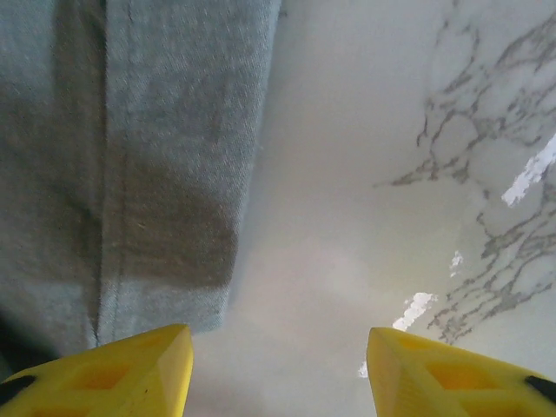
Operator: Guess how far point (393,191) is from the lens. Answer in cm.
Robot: Depth: 9 cm.
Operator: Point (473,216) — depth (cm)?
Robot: Approximately 9 cm.
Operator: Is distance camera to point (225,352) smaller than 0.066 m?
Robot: No.
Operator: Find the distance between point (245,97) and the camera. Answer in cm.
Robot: Point (245,97) sits about 9 cm away.
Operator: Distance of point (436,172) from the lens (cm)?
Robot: It's 9 cm away.
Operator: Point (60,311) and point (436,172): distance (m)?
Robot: About 0.12 m, straight-line.
